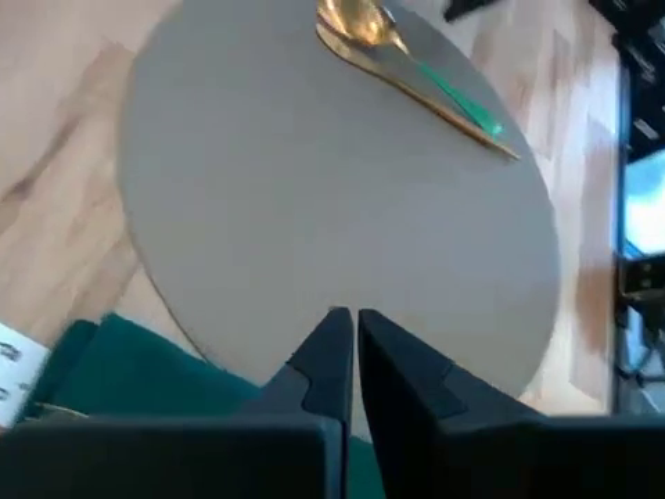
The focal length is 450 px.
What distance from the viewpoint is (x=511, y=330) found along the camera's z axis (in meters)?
0.356

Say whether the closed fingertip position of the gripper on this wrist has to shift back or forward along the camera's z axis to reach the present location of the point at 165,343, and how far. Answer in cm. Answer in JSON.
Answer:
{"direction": "forward", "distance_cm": 10.9}

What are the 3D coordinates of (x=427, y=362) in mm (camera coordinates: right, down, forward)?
(16, 19, 76)

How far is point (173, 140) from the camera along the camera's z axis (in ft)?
0.874

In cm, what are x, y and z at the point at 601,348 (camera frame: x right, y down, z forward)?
(24.2, 8.9, 40.6)

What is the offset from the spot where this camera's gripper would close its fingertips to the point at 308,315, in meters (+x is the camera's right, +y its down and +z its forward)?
(-0.022, 0.020, 0.165)

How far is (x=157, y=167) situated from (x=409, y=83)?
232 mm

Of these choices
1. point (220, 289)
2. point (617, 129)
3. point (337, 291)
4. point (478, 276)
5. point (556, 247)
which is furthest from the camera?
point (617, 129)

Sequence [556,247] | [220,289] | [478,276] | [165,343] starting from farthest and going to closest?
[556,247], [478,276], [220,289], [165,343]

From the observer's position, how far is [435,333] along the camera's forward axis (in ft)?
1.043

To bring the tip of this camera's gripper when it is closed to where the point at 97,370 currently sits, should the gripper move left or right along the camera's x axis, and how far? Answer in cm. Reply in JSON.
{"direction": "left", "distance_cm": 11.4}

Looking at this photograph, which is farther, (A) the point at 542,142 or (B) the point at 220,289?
(A) the point at 542,142

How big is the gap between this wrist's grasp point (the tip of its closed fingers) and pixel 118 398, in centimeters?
14.7

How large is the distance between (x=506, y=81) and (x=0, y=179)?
444 millimetres

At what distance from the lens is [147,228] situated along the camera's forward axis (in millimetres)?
243

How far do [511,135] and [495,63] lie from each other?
0.275 ft

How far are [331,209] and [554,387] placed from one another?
9.11 inches

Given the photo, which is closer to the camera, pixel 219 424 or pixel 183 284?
pixel 219 424

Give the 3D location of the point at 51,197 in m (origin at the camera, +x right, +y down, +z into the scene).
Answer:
(-0.144, -0.027, 0.225)

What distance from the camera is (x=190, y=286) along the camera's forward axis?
9.65 inches

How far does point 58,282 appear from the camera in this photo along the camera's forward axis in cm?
21.5

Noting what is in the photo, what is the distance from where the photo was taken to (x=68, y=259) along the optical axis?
0.220 meters

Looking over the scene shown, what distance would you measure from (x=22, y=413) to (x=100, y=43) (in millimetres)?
208

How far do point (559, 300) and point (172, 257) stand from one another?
1.071 feet

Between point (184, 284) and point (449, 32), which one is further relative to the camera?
point (449, 32)

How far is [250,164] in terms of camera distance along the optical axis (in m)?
0.287

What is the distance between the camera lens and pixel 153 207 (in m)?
0.248
